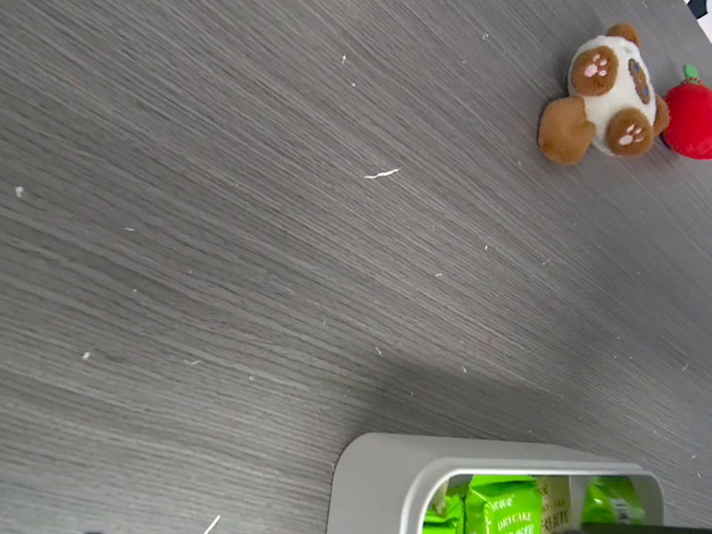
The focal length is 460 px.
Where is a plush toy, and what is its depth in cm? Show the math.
Location: (614, 113)
Opposite edges: (539, 127), (649, 81)
Span in the image = sqrt((649 - 539)**2 + (127 - 81)**2) = 119 px
Real span ~ 8.3 cm
Depth = focal length * real span / span in the image = 460 * 8.3 / 119 = 32.1 cm
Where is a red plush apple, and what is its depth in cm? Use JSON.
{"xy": [697, 135], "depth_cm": 37.9}
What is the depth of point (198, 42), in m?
0.196
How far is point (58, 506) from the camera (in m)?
0.161
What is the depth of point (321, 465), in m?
0.214
